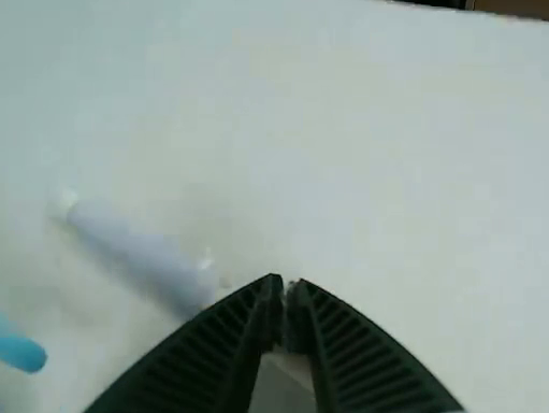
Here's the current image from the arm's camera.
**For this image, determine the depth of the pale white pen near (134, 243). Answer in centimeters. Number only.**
19.5

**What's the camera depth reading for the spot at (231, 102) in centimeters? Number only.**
24.8

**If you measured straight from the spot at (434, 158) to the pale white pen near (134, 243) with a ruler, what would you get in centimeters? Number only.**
12.8

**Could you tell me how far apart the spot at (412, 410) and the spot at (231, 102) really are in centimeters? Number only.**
19.3

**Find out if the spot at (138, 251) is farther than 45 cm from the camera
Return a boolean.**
false

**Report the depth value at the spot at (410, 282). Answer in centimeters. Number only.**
16.8

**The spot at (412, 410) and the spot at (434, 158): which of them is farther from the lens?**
spot at (434, 158)

